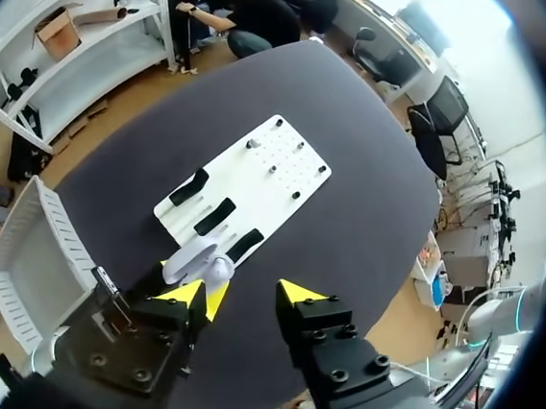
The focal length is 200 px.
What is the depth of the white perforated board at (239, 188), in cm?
33.3
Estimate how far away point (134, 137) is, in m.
0.32
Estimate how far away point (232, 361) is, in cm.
28.5
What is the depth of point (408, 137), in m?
0.46
